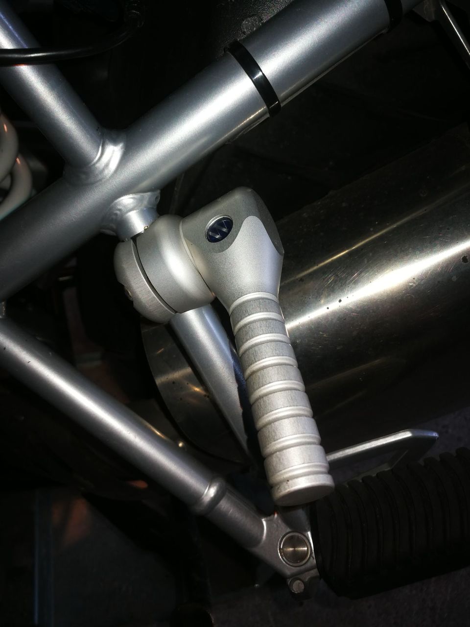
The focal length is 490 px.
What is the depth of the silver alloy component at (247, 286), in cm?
22.7
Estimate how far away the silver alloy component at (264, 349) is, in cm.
22.2
